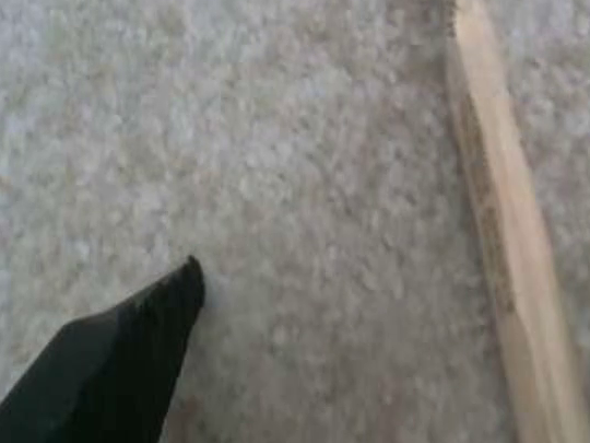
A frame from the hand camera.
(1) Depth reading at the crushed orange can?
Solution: not in this picture
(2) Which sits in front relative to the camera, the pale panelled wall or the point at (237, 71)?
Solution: pale panelled wall not visible
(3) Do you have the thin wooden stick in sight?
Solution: yes
